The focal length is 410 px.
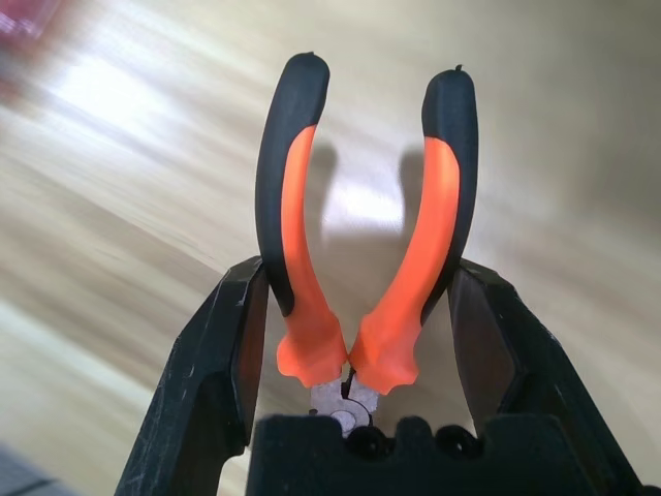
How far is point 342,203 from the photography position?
0.16 meters

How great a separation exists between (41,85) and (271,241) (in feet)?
0.50

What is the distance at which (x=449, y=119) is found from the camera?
0.10 meters

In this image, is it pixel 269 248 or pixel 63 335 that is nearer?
pixel 269 248

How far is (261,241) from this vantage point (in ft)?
0.37

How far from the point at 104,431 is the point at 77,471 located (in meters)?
0.02

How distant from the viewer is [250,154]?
17.0 cm

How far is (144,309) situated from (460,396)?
0.434ft

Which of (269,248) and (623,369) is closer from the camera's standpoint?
(269,248)

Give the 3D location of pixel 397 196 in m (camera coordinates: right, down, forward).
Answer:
(0.028, -0.020, 0.161)

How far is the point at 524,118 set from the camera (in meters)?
0.16

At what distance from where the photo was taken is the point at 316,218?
0.541ft

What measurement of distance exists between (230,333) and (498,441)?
54 millimetres

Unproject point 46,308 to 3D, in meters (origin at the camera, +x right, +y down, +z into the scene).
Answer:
(-0.121, 0.027, 0.178)

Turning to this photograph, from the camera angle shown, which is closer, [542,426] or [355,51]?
[542,426]

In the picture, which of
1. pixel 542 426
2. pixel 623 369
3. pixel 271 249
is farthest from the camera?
pixel 623 369

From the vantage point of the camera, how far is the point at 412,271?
11.3cm

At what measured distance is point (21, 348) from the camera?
0.585 feet

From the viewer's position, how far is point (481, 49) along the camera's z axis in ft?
0.52

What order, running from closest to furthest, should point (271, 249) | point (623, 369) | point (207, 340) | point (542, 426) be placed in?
point (542, 426)
point (207, 340)
point (271, 249)
point (623, 369)

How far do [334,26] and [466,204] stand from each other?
10.4cm

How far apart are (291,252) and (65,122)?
14.0cm

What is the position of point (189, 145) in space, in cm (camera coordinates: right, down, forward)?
(-5.7, -4.3, 17.3)
